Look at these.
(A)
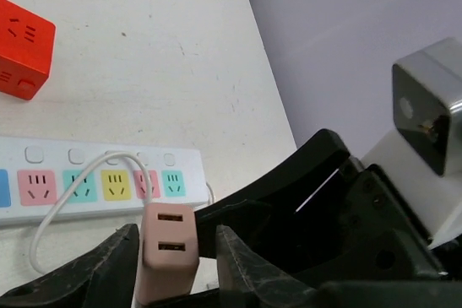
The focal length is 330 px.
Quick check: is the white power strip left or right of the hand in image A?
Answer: Left
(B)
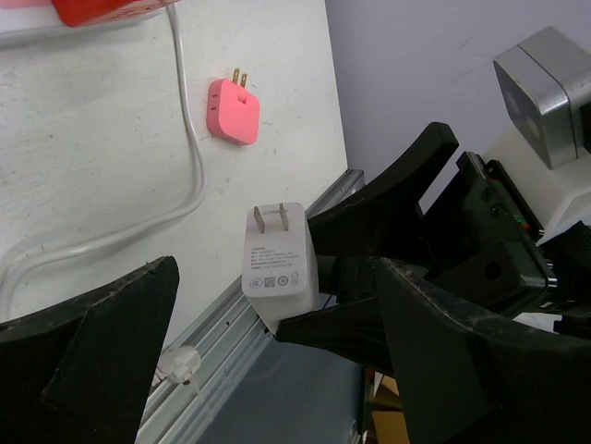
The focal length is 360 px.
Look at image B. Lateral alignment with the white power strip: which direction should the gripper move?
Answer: Left
